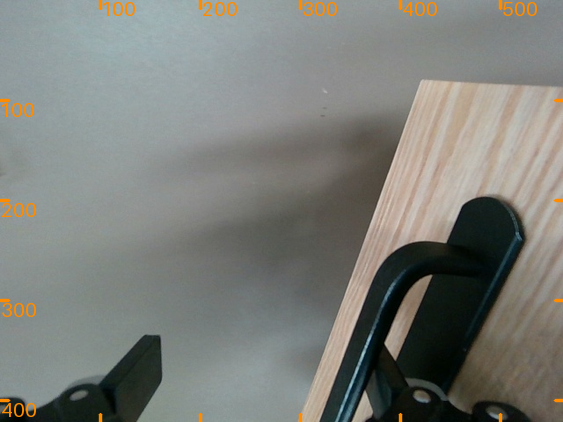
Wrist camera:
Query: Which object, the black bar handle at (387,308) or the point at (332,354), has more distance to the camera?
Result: The point at (332,354).
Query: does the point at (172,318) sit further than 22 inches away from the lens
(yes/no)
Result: No.
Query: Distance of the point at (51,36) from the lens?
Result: Approx. 10.9 inches.
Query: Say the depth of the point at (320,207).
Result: Approx. 14.7 inches.
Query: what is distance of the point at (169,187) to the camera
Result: Approx. 13.4 inches.
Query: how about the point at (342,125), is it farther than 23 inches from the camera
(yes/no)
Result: No.
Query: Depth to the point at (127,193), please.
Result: Approx. 13.2 inches.
